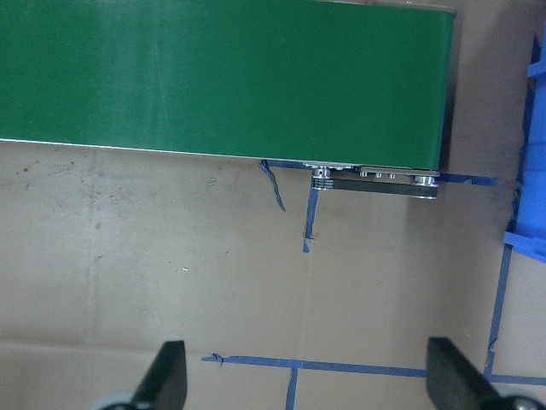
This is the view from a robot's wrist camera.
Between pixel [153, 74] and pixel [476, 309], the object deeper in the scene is pixel [476, 309].
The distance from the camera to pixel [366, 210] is 46.2 cm.
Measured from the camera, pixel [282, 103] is 37.9 cm away.
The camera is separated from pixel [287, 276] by 46.8 cm.
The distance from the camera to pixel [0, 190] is 45.1 cm.
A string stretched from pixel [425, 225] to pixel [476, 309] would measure 12.2 cm.
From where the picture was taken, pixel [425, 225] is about 46.5 cm away.
